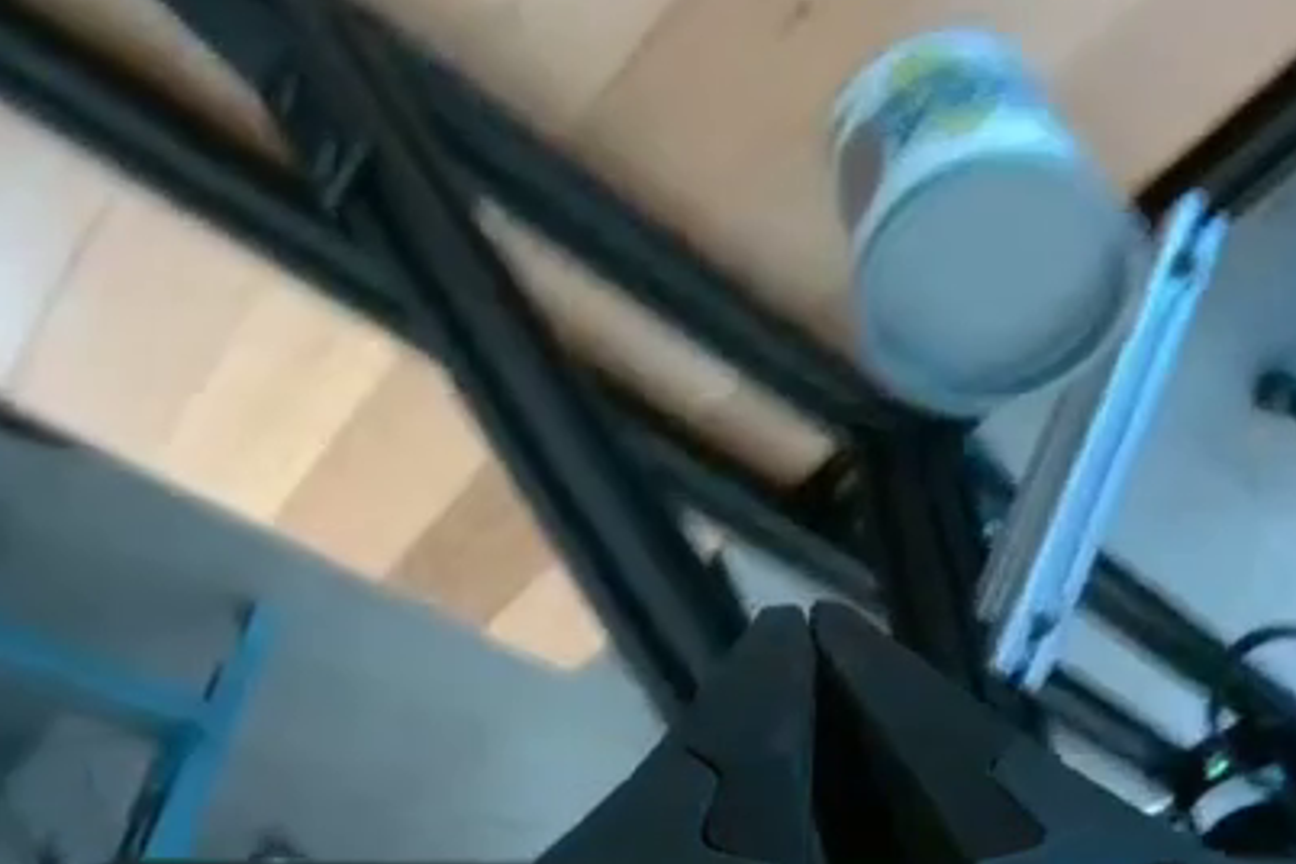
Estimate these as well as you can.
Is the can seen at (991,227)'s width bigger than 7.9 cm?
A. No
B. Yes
A
